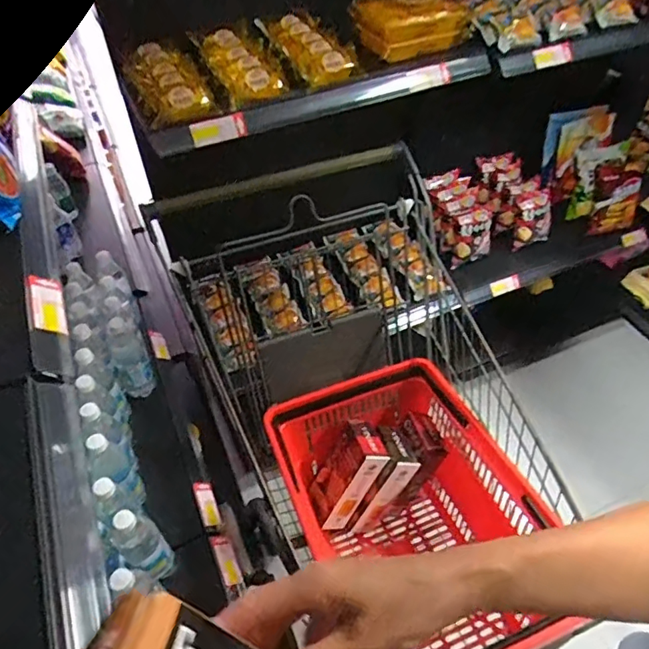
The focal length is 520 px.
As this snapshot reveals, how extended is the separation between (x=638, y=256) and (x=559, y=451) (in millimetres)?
751

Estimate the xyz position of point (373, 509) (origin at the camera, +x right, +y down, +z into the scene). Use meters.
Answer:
(0.090, 0.339, 0.961)

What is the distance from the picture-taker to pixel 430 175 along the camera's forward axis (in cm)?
130.4

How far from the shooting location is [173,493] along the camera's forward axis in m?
1.071

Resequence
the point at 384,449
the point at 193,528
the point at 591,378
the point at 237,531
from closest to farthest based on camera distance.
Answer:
the point at 384,449, the point at 193,528, the point at 237,531, the point at 591,378

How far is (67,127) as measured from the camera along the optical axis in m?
1.622

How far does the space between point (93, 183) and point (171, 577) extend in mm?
1133

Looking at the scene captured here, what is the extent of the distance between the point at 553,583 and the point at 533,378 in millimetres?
1523

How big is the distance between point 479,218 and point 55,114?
1329 mm

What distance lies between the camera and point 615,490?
1878mm

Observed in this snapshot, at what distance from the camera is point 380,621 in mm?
315

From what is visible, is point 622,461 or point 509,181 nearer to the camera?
point 509,181

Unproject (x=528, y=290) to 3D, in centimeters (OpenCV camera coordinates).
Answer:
(59.2, -10.0, 151.0)

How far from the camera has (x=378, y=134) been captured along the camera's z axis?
1.043m

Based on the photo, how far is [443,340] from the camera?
1015 millimetres

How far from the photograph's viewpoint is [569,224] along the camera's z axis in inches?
54.73

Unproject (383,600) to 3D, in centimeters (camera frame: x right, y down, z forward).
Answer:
(3.6, 16.7, 31.8)

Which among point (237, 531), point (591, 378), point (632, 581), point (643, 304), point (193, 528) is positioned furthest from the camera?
point (591, 378)

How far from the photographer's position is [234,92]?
825 mm

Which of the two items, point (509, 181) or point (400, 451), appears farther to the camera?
point (509, 181)

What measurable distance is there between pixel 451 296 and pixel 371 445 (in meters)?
0.585

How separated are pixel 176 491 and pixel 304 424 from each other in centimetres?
34.5
